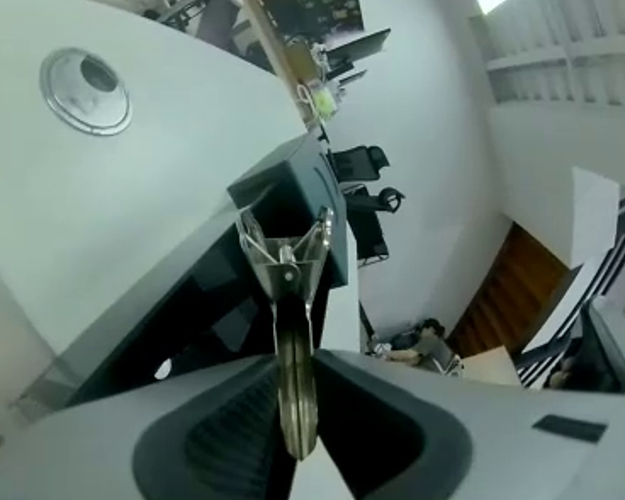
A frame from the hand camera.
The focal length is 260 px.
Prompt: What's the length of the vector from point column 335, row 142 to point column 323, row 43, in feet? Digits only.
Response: 8.2

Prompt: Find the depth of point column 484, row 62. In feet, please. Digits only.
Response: 9.7

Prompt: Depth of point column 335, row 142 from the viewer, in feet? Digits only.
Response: 12.5

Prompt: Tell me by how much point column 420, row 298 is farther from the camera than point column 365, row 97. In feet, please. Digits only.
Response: 6.5

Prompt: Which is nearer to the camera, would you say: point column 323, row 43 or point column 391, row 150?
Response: point column 323, row 43

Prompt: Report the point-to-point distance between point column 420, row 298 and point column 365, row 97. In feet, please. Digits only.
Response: 13.6

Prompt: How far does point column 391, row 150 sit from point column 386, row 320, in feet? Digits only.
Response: 12.3

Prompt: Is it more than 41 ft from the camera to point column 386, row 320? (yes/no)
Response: no

